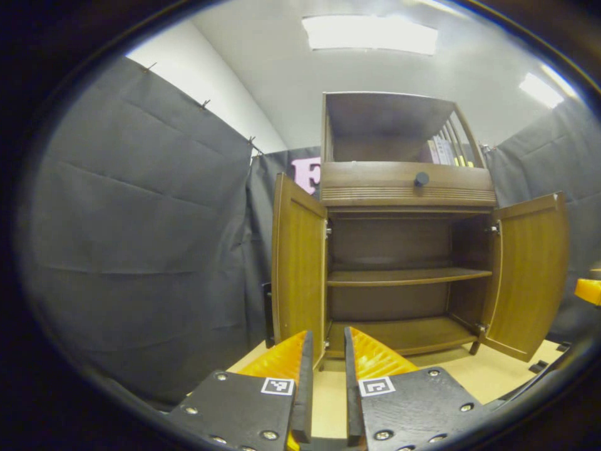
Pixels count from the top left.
what depth is the brown double-door shoe cabinet at (407,188) at
Answer in millimeters. Roughly is fine. Answer in JSON.

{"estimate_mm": 271}

i need the depth for the surface at (377,190)
Answer in millimeters. Roughly is fine. Answer in JSON.

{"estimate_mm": 278}

How far back from the lens is the surface at (382,81) (millimeters)? Roughly is fine. Answer in JSON.

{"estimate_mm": 531}

